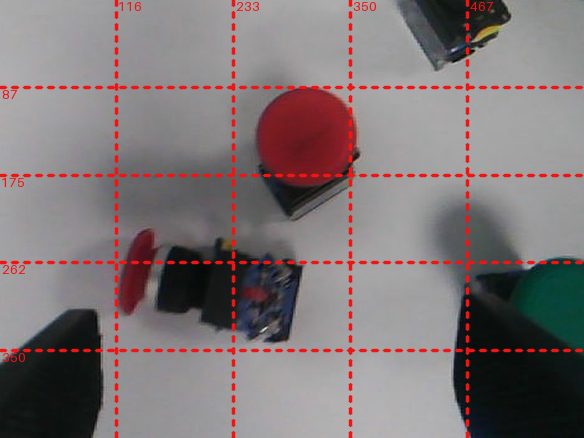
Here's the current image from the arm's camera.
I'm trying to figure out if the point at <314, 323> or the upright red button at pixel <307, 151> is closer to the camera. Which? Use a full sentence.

The point at <314, 323> and the upright red button at pixel <307, 151> differ in depth, and the closer of them is the upright red button at pixel <307, 151>.

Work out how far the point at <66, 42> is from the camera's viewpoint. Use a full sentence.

The depth of the point at <66, 42> is 32.2 cm.

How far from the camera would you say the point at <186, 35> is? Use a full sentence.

The z-distance from the camera to the point at <186, 35> is 32.0 cm.

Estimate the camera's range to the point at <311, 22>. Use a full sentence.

The point at <311, 22> has a depth from the camera of 31.9 cm.

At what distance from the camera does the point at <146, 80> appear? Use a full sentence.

As far as I can tell, the point at <146, 80> is 31.6 cm from the camera.

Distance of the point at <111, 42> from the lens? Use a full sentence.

The distance from the camera to the point at <111, 42> is 32.1 cm.

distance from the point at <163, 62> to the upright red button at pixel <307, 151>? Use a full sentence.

The segment joining the point at <163, 62> and the upright red button at pixel <307, 151> has a length of 12.8 cm.

